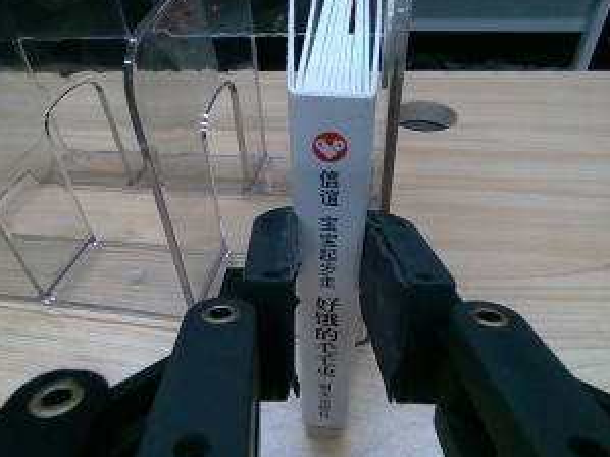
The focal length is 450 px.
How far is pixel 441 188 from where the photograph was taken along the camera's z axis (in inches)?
10.75

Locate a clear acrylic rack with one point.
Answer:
(66, 192)

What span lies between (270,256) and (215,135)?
0.277 meters

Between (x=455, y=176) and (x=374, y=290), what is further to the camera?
(x=455, y=176)

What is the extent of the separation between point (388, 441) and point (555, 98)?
0.308m

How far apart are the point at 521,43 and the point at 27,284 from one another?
1.850 metres

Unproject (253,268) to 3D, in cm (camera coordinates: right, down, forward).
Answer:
(-0.9, 0.7, 7.8)

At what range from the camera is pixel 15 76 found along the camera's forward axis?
0.610 feet

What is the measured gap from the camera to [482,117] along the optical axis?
1.100 feet

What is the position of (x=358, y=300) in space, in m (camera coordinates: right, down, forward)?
(0.013, 0.018, 0.109)

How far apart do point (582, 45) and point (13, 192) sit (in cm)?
186.2

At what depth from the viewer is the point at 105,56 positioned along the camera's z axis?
0.813 ft

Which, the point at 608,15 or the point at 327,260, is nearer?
the point at 327,260

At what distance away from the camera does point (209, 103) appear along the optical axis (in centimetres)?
19.6

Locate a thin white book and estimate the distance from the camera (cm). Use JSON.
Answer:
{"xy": [329, 223], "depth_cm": 9.3}

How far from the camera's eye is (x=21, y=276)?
234mm

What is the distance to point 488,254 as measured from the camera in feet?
0.752

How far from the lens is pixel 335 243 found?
9.6 cm

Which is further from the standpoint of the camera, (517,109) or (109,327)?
(517,109)
